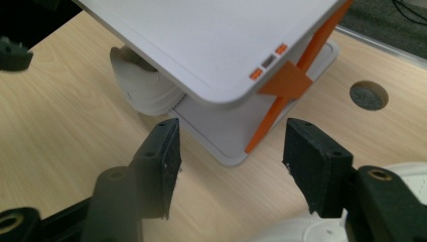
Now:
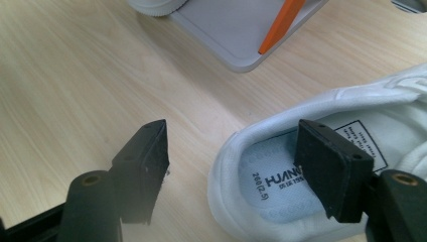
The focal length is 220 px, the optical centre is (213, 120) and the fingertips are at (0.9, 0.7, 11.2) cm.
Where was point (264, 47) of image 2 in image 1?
[250, 147]
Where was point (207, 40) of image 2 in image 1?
[201, 138]
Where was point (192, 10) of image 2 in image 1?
[186, 108]
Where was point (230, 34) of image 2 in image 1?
[220, 133]
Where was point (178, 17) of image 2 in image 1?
[174, 115]
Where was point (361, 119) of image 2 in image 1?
out of view
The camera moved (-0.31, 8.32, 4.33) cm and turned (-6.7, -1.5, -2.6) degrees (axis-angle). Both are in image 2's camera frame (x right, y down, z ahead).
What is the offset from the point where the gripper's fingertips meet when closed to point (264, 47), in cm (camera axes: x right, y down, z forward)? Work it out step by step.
In image 1: (250, 147)
Lens distortion: small
Without the rotation = (250, 147) rotated by (6.7, 1.5, 2.6) degrees = (255, 123)
Shift in y = 123 - 47 = 76 px
Pixels from centre = 123 - 120 = 3 px
Depth = (focal length · move down - pixels from centre · move ahead) / shift = (220 · 8.32 - 3 · 4.33) / 76 = (1830.4 - 12.99) / 76 = 1817.41 / 76 = 23.9 cm
Right of the camera = (x - centre x) · depth / focal length = (264 - 213) · 23.9 / 220 = 5.5 cm
Down from the camera = (y - centre y) · depth / focal length = (47 - 120) · 23.9 / 220 = -7.9 cm
From the fingertips = (right, down, depth) - fingertips = (5.5, -7.9, 23.9) - (0.9, 0.7, 11.2) = (4.6, -8.6, 12.7) cm
Would closing now pinch that exact spot? no
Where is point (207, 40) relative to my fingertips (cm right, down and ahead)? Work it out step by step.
In image 1: (201, 138)
Lens distortion: small
Without the rotation = (201, 138) rotated by (6.7, 1.5, 2.6) degrees = (207, 112)
Shift in y = 112 - 40 = 72 px
Pixels from centre = 112 - 120 = -8 px
Depth = (focal length · move down - pixels from centre · move ahead) / shift = (220 · 8.32 - (-8) · 4.33) / 72 = (1830.4 - (-34.64)) / 72 = 1865.04 / 72 = 25.9 cm
Right of the camera = (x - centre x) · depth / focal length = (207 - 213) · 25.9 / 220 = -0.7 cm
Down from the camera = (y - centre y) · depth / focal length = (40 - 120) · 25.9 / 220 = -9.4 cm
From the fingertips = (right, down, depth) - fingertips = (-0.7, -9.4, 25.9) - (0.9, 0.7, 11.2) = (-1.6, -10.1, 14.7) cm
Would closing now pinch that exact spot? no
